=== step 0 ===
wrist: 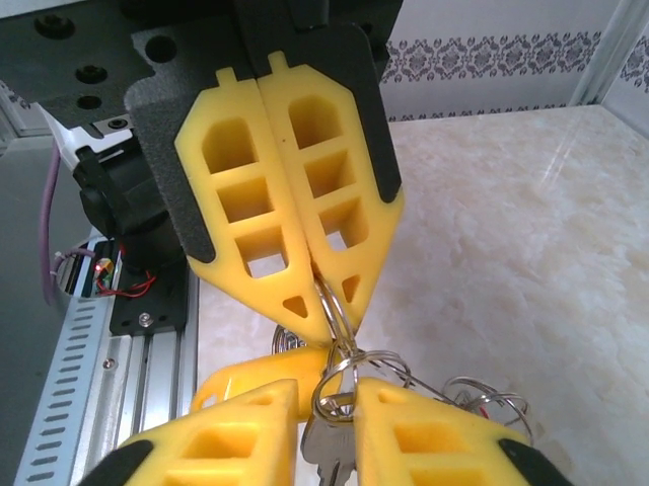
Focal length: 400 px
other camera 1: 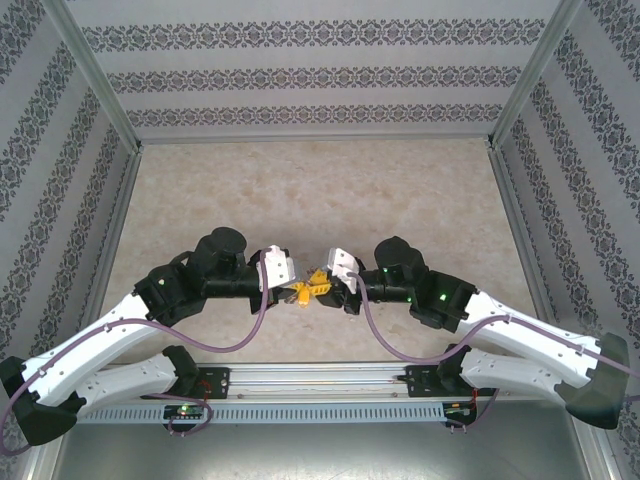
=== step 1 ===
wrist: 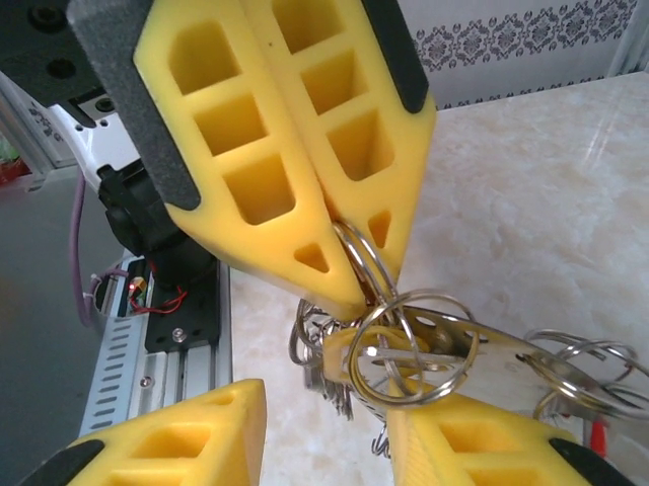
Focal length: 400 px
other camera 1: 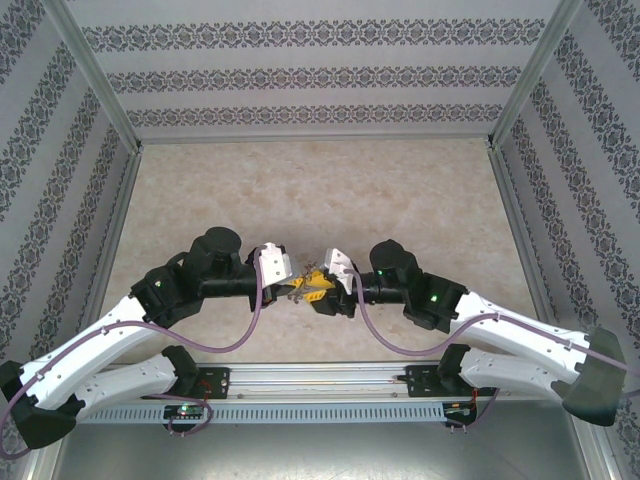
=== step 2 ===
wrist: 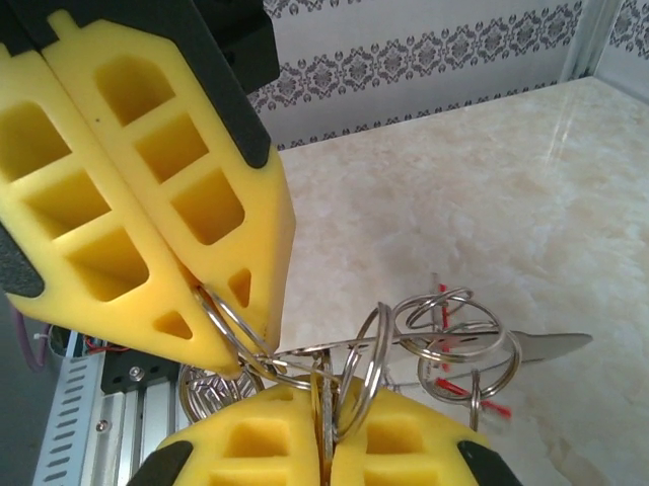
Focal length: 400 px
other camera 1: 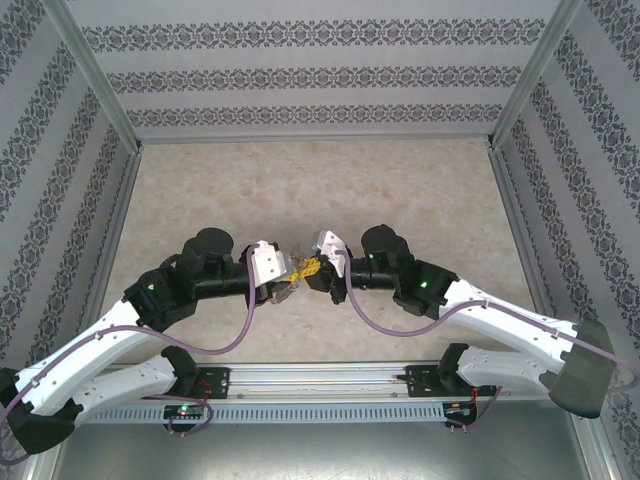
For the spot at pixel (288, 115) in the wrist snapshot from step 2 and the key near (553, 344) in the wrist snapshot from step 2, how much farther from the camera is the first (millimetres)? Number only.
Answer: 316
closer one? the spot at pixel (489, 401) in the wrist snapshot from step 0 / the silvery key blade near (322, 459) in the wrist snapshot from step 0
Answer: silvery key blade near (322, 459) in the wrist snapshot from step 0
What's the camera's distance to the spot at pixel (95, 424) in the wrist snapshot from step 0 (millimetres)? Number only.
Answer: 324
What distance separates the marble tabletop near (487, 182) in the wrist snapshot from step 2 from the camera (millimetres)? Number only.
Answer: 518
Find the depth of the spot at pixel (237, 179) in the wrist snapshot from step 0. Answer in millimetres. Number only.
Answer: 85
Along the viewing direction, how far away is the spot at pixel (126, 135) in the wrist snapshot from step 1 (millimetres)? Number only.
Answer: 324
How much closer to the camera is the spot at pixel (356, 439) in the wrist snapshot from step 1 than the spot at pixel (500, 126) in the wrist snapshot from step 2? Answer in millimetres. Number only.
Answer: 301
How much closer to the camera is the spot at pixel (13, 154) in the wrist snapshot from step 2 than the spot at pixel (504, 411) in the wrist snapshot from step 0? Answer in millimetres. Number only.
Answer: 271
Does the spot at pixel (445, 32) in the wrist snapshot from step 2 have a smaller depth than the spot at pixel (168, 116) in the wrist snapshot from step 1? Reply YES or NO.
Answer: NO
